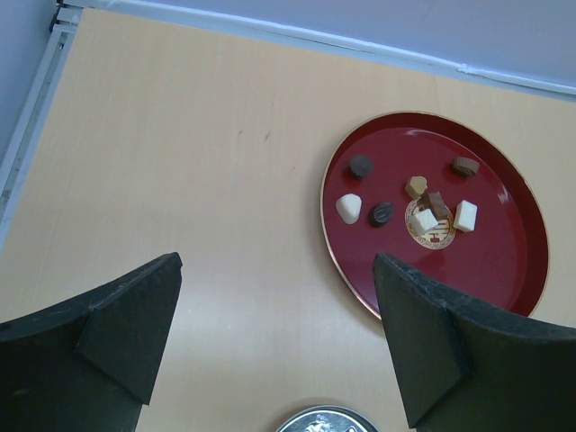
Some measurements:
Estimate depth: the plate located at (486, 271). 43.3 cm.
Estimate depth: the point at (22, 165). 37.9 cm.
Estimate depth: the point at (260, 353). 35.0 cm.
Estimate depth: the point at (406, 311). 11.1 cm.
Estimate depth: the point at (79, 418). 8.0 cm.
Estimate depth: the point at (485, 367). 6.6 cm.
